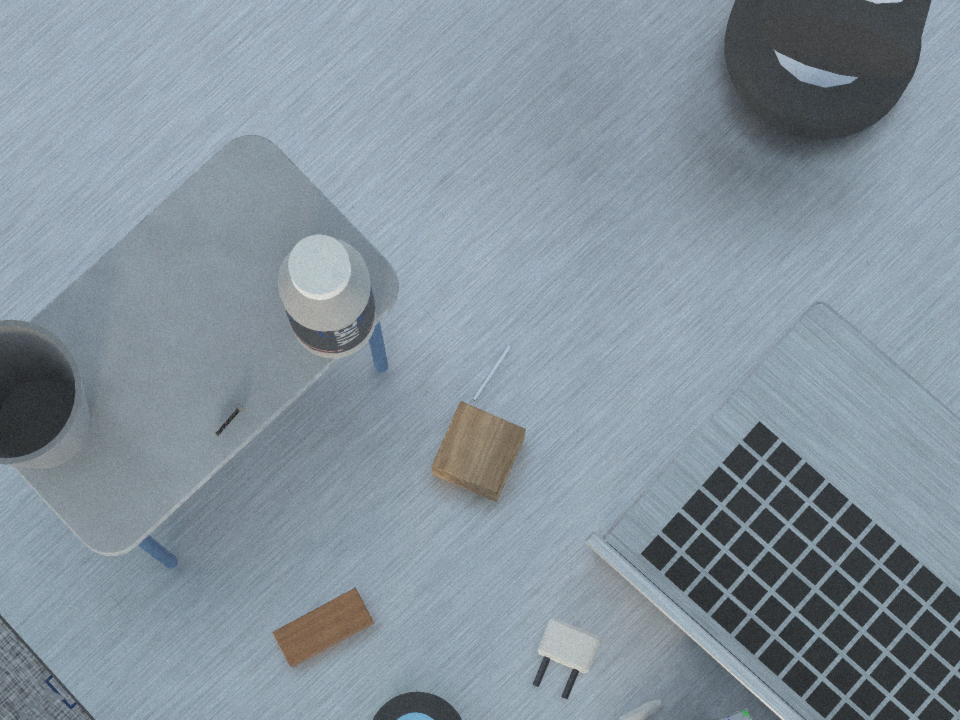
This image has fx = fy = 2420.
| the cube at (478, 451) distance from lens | 1.47 m |
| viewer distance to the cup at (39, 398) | 1.30 m |
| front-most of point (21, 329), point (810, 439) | point (21, 329) |
